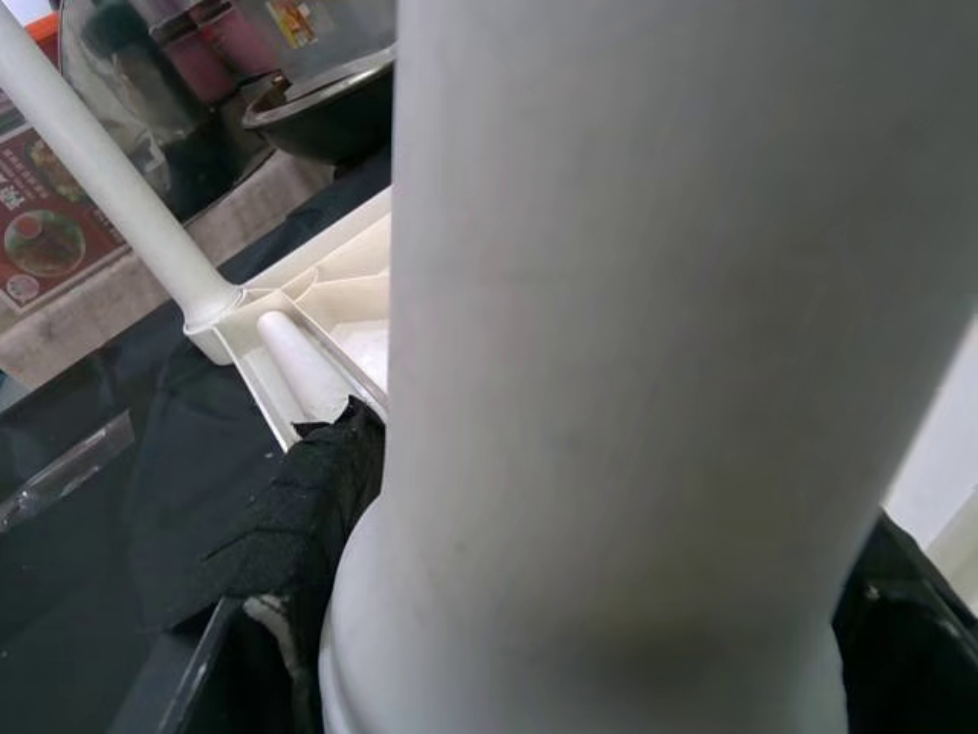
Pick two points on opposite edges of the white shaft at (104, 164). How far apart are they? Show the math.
True size ≈ 3.2 cm
Edges: (81, 184), (121, 151)
Size in the image = √((121 - 81)² + (184 - 151)²) = 52 px
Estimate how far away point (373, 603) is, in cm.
6.2
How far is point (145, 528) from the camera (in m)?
0.34
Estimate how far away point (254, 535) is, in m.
0.07
